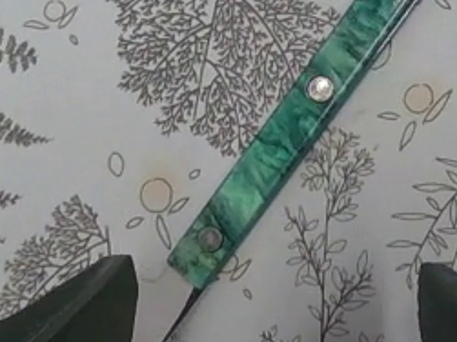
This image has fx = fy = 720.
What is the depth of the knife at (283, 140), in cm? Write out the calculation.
True size ≈ 1.3 cm
Edges: (262, 125), (305, 156)
Size in the image = √((305 − 262)² + (156 − 125)²) = 53 px
Depth = focal length × true size / size in the image = 720 × 1.3 / 53 = 17.7 cm
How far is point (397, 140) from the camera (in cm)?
17.9
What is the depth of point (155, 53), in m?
0.189
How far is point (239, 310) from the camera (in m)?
0.186
